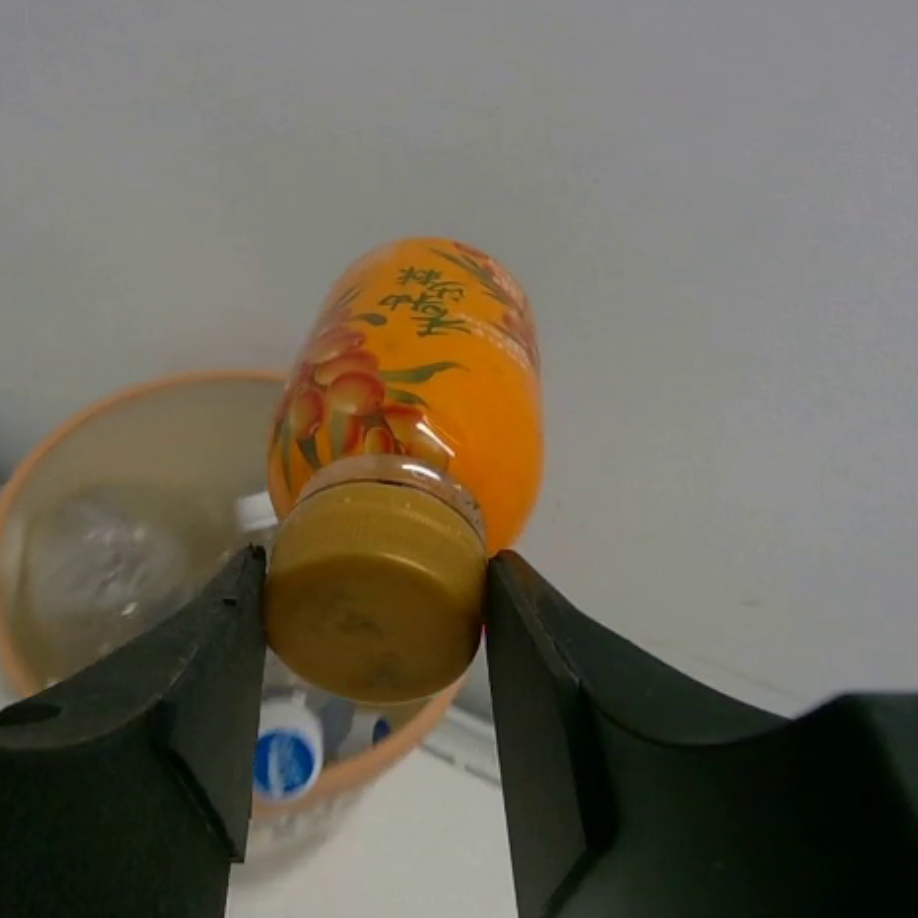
Pulled directly away from the camera, would the white bottle cap at (288, 765) lead the way ahead of the small orange bottle at (406, 446)?
Answer: yes
If the photo were flipped upside down, which of the white bottle cap at (288, 765) or the small orange bottle at (406, 446) would end up nearer the bottom edge?
Answer: the small orange bottle
In standard image coordinates, where y grows downward, which of the white bottle cap at (288, 765) or the small orange bottle at (406, 446) has the larger y value?
Answer: the white bottle cap
Suppose the small orange bottle at (406, 446) were placed in the white bottle cap at (288, 765)'s spot. Would it appear larger in the camera image than it does now?
Answer: no
